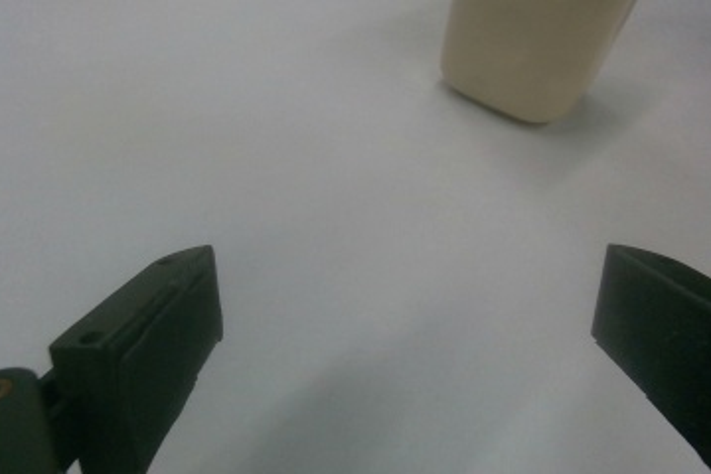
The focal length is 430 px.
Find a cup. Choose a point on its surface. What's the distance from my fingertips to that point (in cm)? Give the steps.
Where the fingertips would meet: at (402, 265), depth ≈ 11.4 cm
Cup: at (530, 50), depth ≈ 21.1 cm
Ahead = object depth − fingertip depth = 21.1 − 11.4 = 9.7 cm
Right of the fingertips ≈ 7.2 cm
Down from the fingertips ≈ -10.0 cm
Distance = √(ahead² + right² + down²) = √(9.7² + 7.2² + (-10.0)²) = 15.7 cm
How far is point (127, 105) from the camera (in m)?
0.229
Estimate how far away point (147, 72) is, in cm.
25.1
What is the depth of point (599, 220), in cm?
20.2
